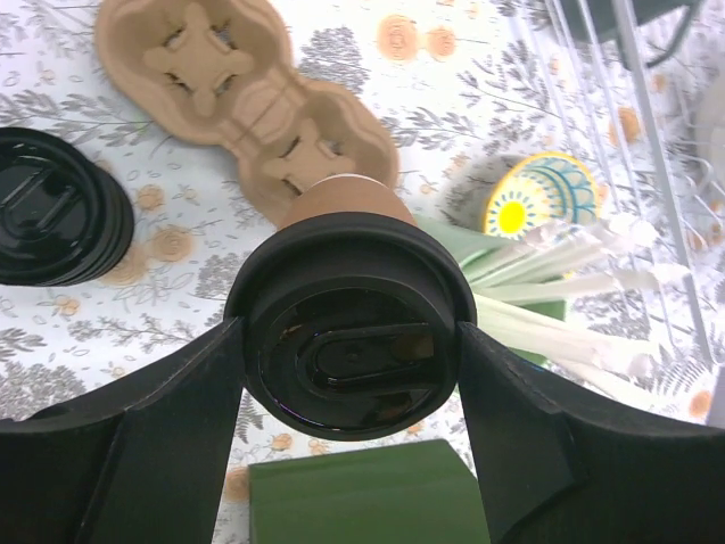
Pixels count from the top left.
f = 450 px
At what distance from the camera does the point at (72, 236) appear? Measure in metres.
0.266 metres
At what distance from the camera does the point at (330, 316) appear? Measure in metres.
0.138 metres
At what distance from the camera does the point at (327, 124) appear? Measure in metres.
0.332 metres
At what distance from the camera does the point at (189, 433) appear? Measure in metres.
0.096 metres
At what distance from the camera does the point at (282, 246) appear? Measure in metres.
0.134 metres
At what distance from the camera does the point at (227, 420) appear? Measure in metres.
0.124 metres
